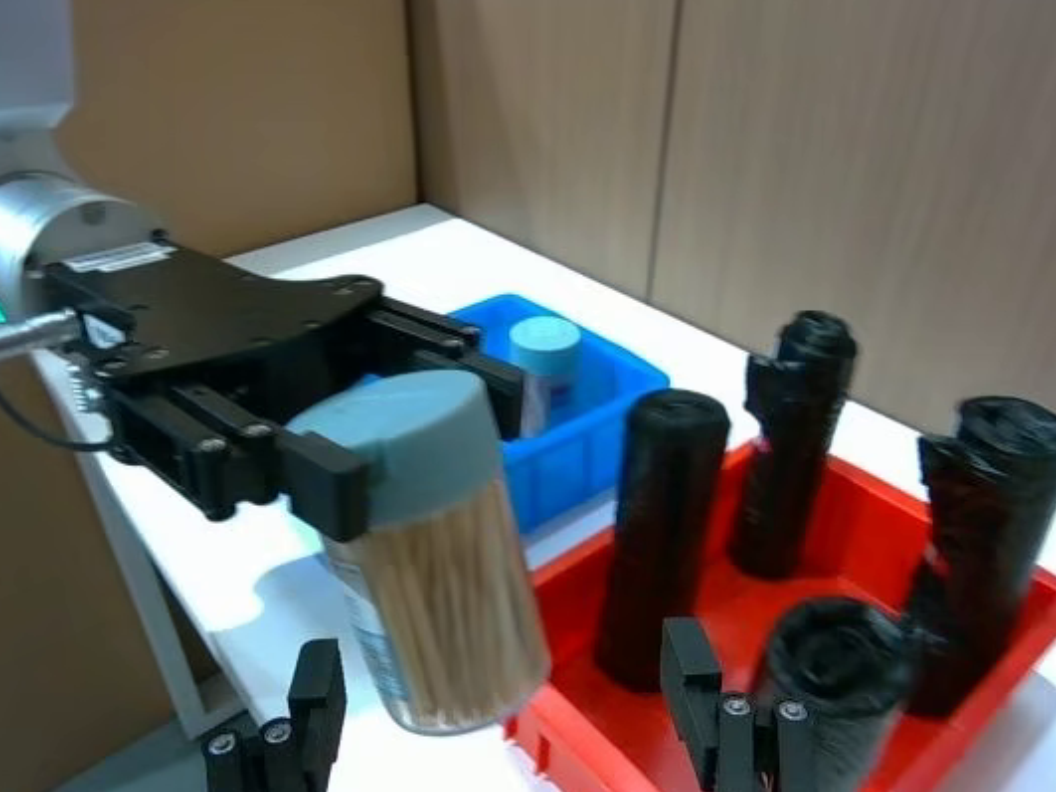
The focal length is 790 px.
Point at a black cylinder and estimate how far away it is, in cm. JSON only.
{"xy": [675, 444], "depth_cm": 32.1}
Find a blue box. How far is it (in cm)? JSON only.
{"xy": [555, 470], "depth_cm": 48.5}
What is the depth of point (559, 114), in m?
0.763
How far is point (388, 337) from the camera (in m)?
0.222
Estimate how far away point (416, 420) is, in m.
0.170
